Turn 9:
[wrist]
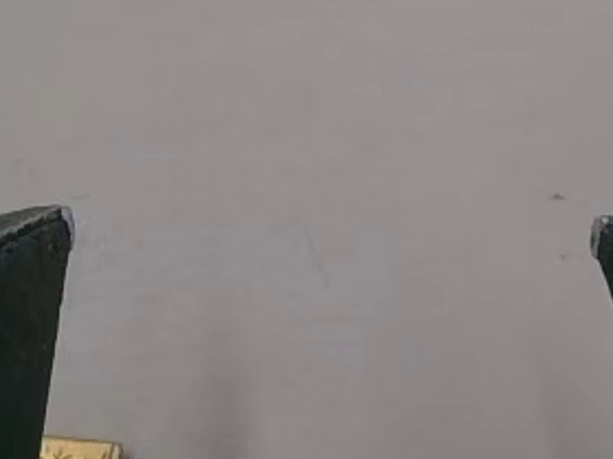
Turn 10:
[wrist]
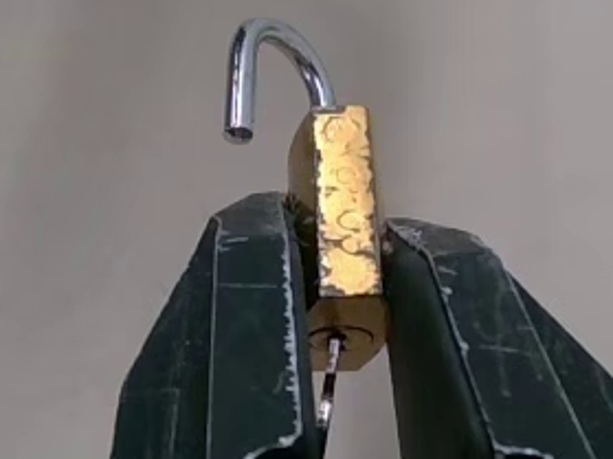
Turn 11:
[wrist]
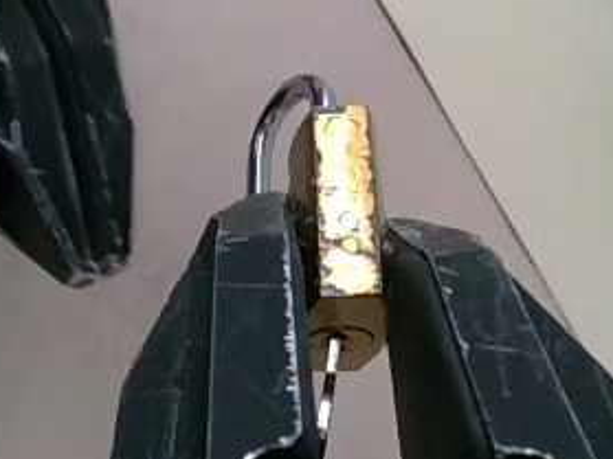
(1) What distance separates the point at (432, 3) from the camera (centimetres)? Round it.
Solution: Around 36cm.
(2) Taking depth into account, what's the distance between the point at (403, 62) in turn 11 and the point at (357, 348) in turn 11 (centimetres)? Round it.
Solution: Roughly 26cm in a straight line.
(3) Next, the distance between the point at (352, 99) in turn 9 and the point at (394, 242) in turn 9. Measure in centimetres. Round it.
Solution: About 4cm apart.
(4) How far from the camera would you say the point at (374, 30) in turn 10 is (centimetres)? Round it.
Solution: Its depth is about 24cm.
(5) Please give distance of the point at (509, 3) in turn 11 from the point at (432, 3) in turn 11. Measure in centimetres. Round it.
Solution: Roughly 4cm.
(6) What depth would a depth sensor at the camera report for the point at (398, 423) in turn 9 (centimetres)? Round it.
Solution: Estimated at 17cm.
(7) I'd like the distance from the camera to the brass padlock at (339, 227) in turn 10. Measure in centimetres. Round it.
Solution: 10cm or so.
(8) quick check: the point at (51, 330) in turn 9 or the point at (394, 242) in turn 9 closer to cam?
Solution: I'd say the point at (51, 330) in turn 9.
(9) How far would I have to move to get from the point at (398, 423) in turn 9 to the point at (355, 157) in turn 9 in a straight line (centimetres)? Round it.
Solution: 6cm or so.
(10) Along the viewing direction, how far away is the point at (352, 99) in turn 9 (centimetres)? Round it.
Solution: 21cm from the camera.
